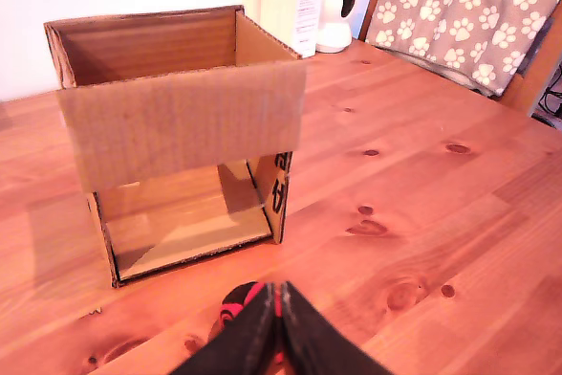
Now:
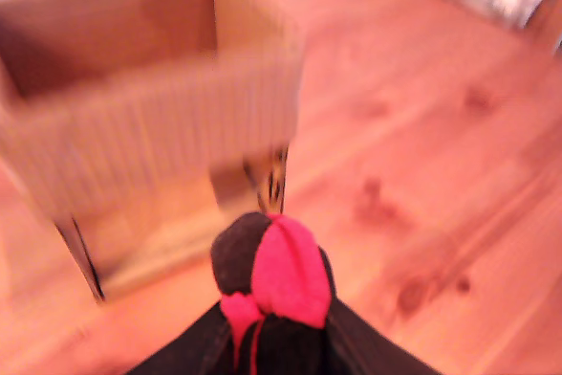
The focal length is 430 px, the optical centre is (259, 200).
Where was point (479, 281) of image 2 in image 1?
[462, 288]
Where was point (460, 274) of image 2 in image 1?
[444, 282]
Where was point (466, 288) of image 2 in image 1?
[451, 293]
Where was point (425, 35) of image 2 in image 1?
[413, 99]
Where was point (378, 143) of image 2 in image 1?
[371, 176]
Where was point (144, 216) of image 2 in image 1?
[162, 219]
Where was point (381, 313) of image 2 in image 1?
[372, 311]
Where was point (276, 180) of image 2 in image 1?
[281, 185]
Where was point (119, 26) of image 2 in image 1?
[160, 52]
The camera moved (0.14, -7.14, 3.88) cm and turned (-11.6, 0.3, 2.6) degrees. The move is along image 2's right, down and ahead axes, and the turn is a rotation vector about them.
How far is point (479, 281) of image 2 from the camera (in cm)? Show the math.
Match in image 1: (462, 288)
Lens distortion: small
With the camera's turn undone = (462, 288) rotated by (11.6, -0.3, -2.6) degrees = (457, 191)
Parallax in y = 191 − 281 = -90 px
Pixels from centre = 191 − 200 = -9 px
Depth = (focal length × move down − pixels from centre × move ahead) / parallax = (430 × (-7.14) − (-9) × 3.88) / (-90) = (-3070.2 − (-34.92)) / (-90) = -3035.28 / (-90) = 33.7 cm
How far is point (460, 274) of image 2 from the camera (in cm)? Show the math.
Match in image 1: (444, 282)
Lens distortion: small
With the camera's turn undone = (444, 282) rotated by (11.6, -0.3, -2.6) degrees = (440, 186)
Parallax in y = 186 − 274 = -88 px
Pixels from centre = 186 − 200 = -14 px
Depth = (focal length × move down − pixels from centre × move ahead) / parallax = (430 × (-7.14) − (-14) × 3.88) / (-88) = (-3070.2 − (-54.32)) / (-88) = -3015.88 / (-88) = 34.3 cm
